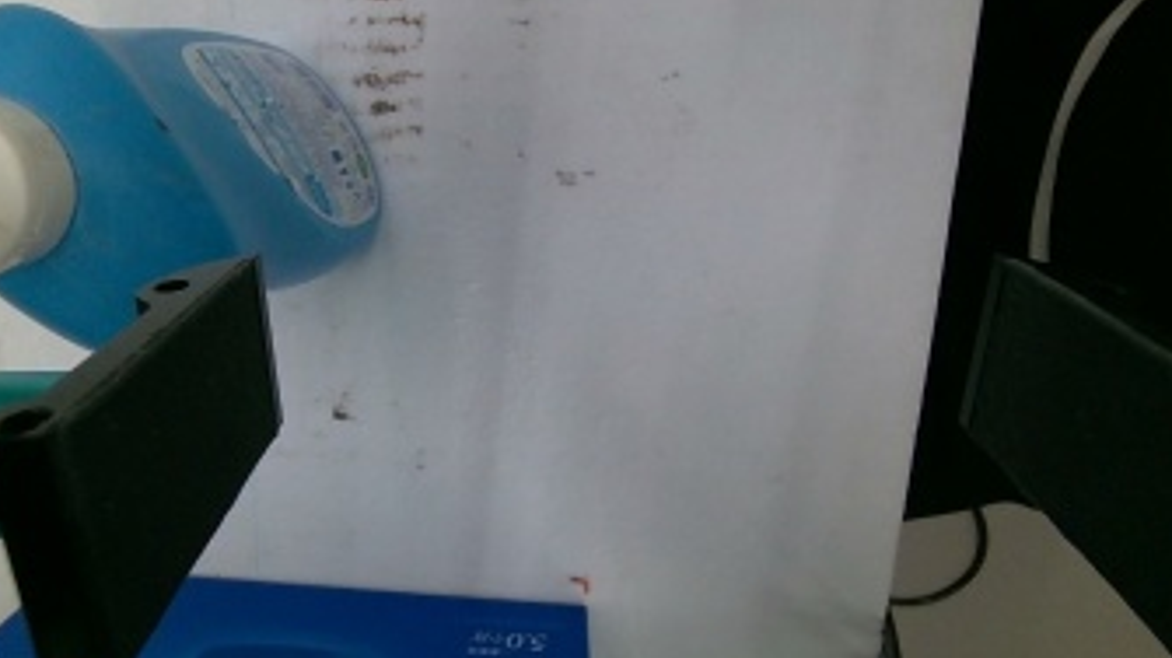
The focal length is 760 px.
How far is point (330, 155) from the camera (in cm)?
26.7
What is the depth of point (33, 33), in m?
0.151
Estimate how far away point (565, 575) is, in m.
0.350
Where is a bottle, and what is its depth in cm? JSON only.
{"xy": [82, 159], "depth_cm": 14.3}
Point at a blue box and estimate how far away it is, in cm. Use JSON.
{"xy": [250, 635], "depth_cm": 32.0}
